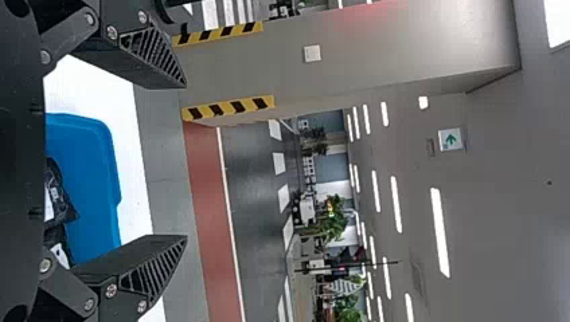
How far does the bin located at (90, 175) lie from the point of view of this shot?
40.5 cm
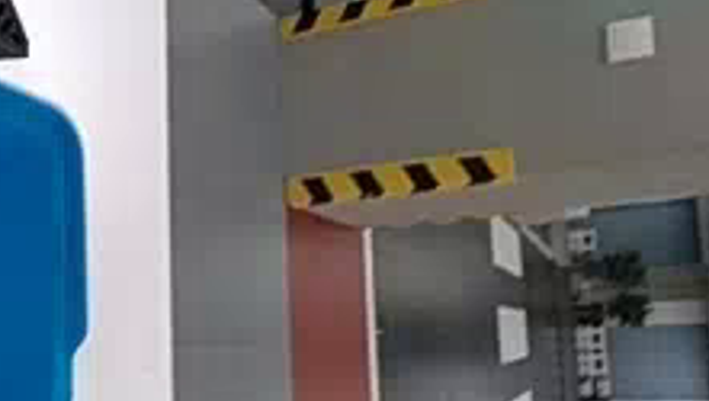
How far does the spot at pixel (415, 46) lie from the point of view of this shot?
242.9 cm
